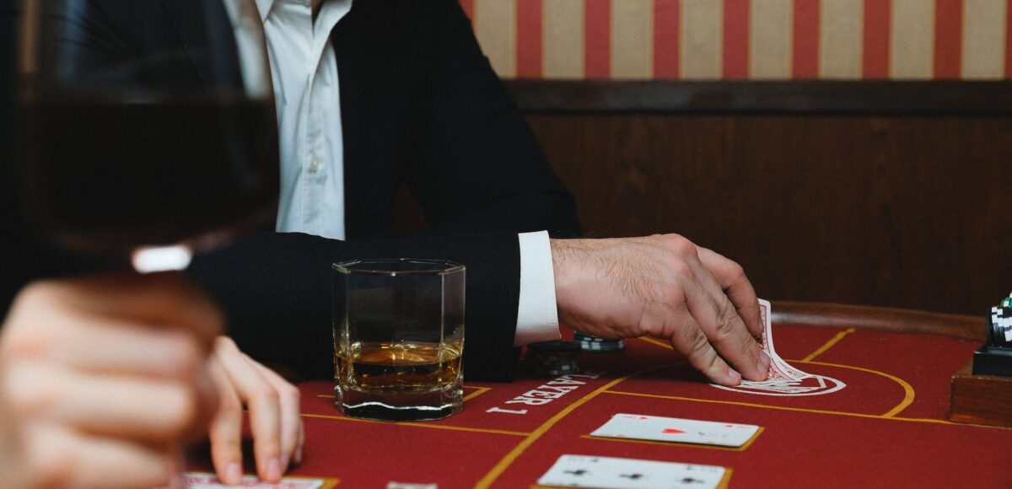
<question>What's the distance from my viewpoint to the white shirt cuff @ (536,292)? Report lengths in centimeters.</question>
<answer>Approx. 103.5 centimeters</answer>
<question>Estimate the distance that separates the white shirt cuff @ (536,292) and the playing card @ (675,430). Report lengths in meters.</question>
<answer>Approx. 0.177 meters</answer>
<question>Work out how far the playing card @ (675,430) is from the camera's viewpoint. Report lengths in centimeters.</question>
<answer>Approx. 89.1 centimeters</answer>
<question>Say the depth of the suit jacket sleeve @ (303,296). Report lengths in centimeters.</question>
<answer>Approx. 102.2 centimeters</answer>
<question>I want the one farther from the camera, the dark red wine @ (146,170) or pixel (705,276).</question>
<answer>Pixel (705,276)</answer>
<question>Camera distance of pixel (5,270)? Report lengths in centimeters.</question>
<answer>Approx. 91.6 centimeters</answer>
